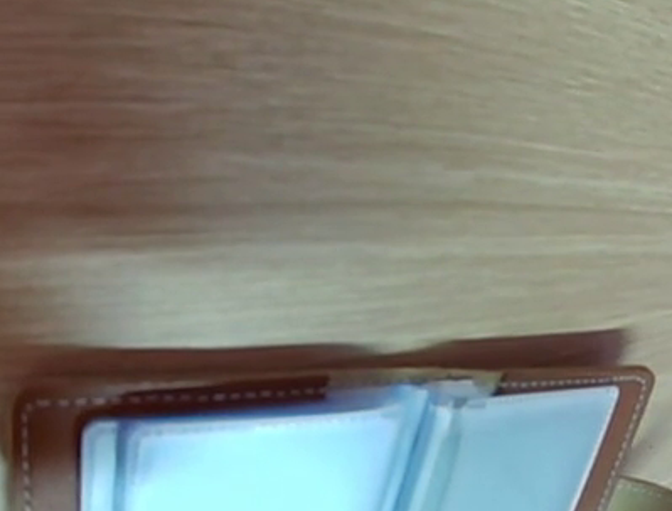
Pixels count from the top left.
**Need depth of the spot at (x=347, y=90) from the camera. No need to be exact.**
116 millimeters

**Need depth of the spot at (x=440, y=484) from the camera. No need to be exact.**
143 millimeters

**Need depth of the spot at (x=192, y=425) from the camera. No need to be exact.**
111 millimeters

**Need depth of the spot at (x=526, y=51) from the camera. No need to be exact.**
132 millimeters

